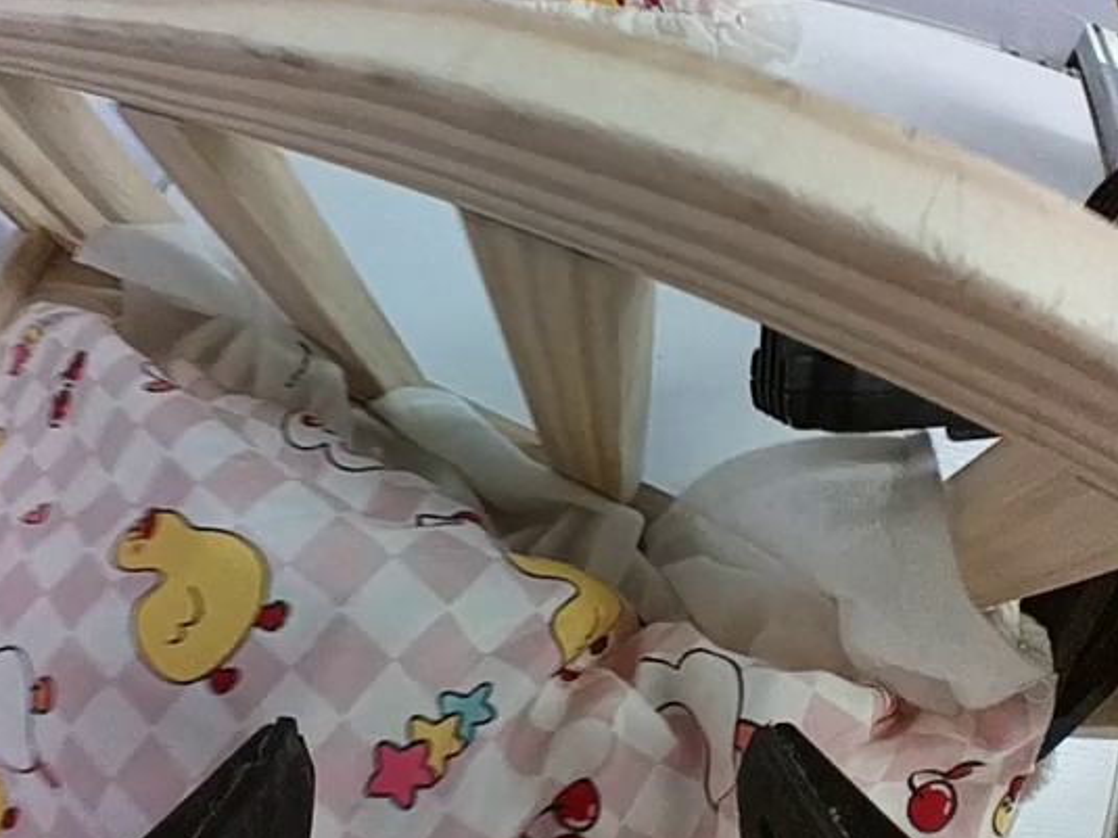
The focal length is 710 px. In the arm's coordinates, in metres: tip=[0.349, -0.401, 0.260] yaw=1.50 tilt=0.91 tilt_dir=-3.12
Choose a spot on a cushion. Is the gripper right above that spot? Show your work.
Cushion: at (521, 751)
Where the gripper would land: (558, 757)
Error right in the image: about -0.007 m
Error up in the image: about 0.001 m
Image right, in the arm's axes = (cos(yaw), sin(yaw)) = (cos(1.50), sin(1.50)) = (0.071, 0.997)
Image up, in the arm's axes = (-sin(yaw), cos(yaw)) = (-0.997, 0.071)
Move = error right * image right + error up * image up = -0.007 * (0.071, 0.997) + 0.001 * (-0.997, 0.071) = (-0.001, -0.007) m
Goal = tip + move = (0.349, -0.401) + (-0.001, -0.007) = (0.348, -0.408) m
Length of the move = sqrt((-0.001)^2 + (-0.007)^2) = 0.007 m
Lined up (within 0.02 m)? 0.007 < 0.02, so yes
